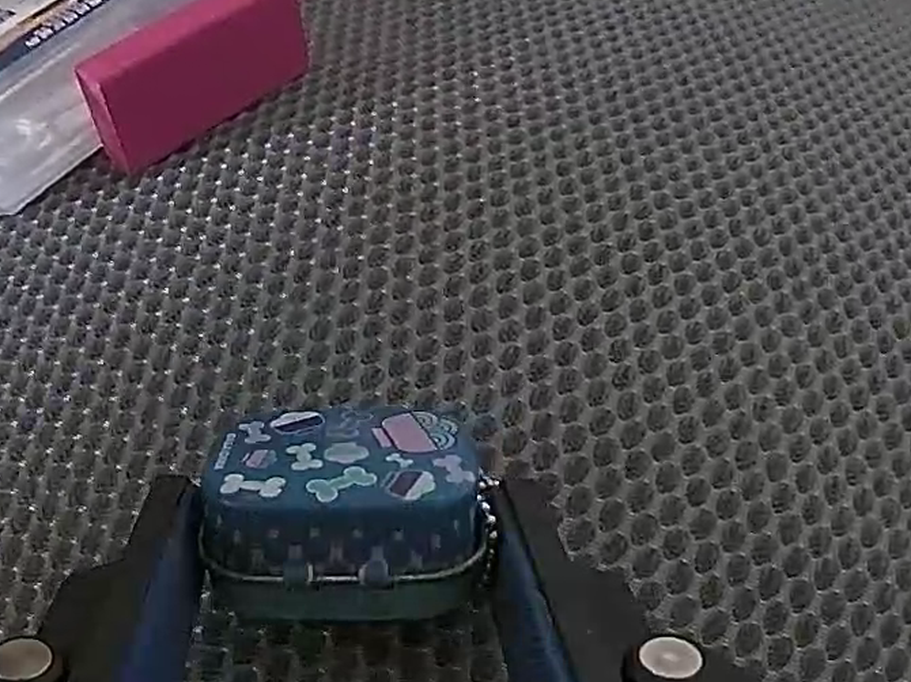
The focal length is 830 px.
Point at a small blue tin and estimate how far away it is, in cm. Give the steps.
Location: (336, 511)
Edges: (200, 519), (493, 511)
Size in pixels = sqrt((493 - 200)**2 + (519 - 511)**2) = 293 px
True size ~ 3.9 cm
Distance = focal length * true size / size in pixels = 830 * 3.9 / 293 = 11.0 cm
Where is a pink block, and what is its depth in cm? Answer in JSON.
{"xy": [199, 69], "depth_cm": 20.5}
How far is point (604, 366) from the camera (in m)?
0.15
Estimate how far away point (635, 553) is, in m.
0.12
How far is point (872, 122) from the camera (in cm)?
18.0
